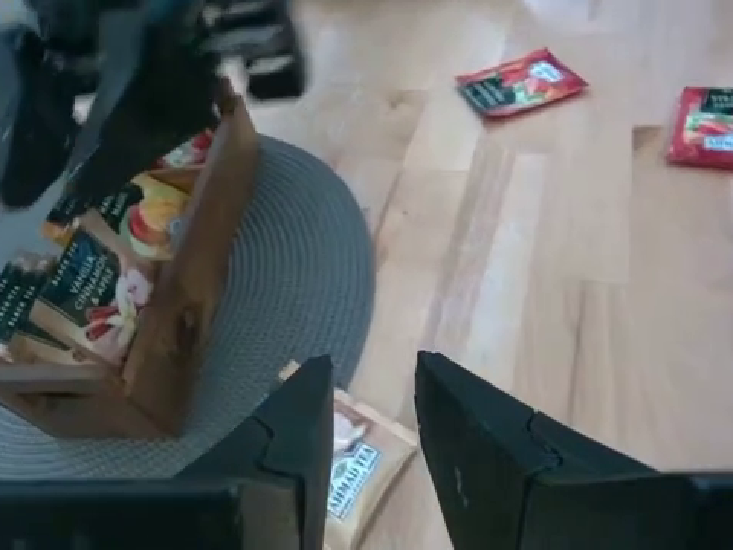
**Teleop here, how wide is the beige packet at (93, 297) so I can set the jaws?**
Edge to edge, the beige packet at (93, 297) spans 0.046 m.

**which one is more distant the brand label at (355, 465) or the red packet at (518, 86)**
When the brand label at (355, 465) and the red packet at (518, 86) are compared by camera distance, the farther is the red packet.

